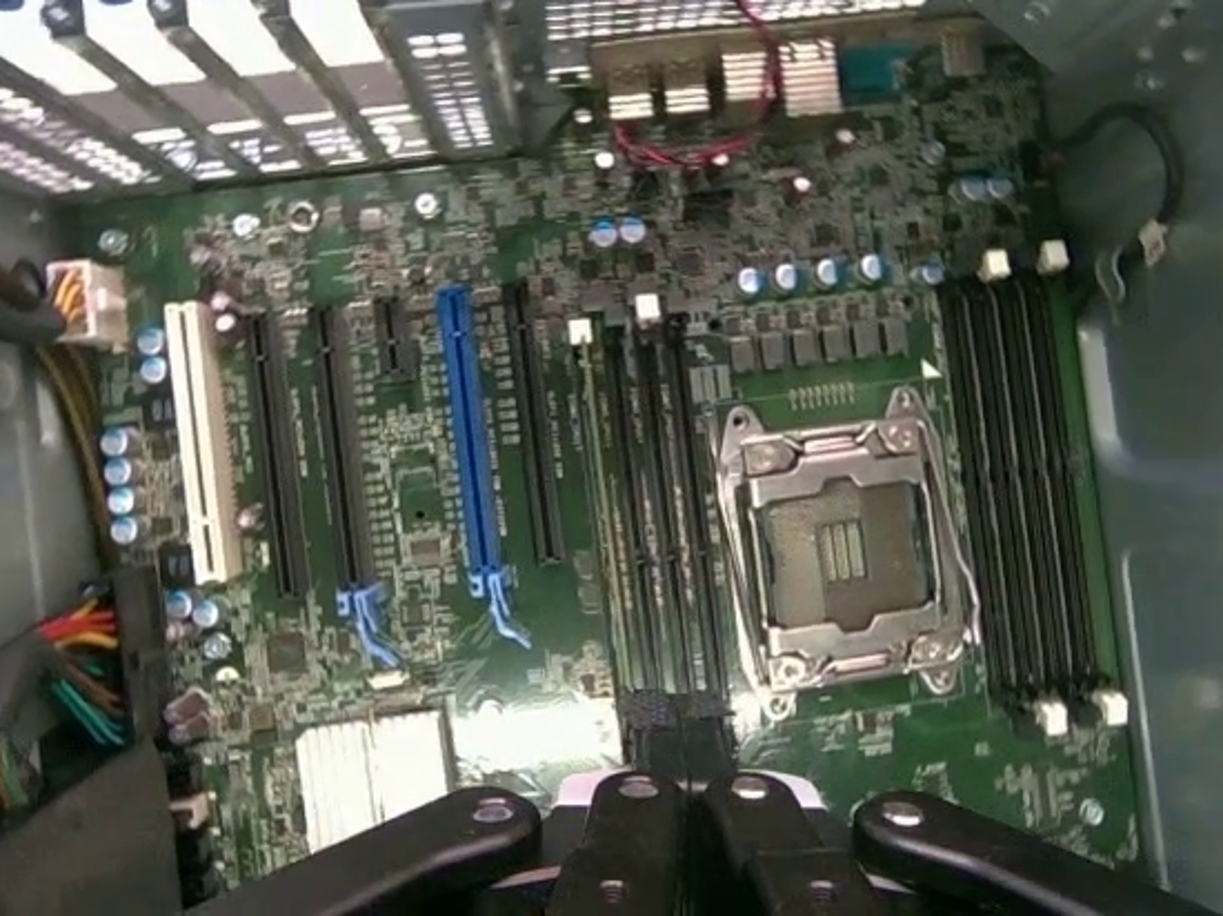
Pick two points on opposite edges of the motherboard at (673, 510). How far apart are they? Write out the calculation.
Physical size: about 30.7 cm
Opposite edges: (163, 579), (1086, 455)
Apparent size = sqrt((1086 - 163)^2 + (579 - 455)^2) = 931 px
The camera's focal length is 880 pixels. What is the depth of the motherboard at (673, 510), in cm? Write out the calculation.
Distance from the camera = focal length * physical size / apparent size = 880 * 30.7 / 931 = 29.0 cm
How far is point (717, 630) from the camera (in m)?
0.286
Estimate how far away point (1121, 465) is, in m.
0.290
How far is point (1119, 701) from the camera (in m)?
0.280
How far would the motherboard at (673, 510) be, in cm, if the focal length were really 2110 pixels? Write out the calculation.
Distance from the camera = focal length * physical size / apparent size = 2110 * 30.7 / 931 = 69.6 cm
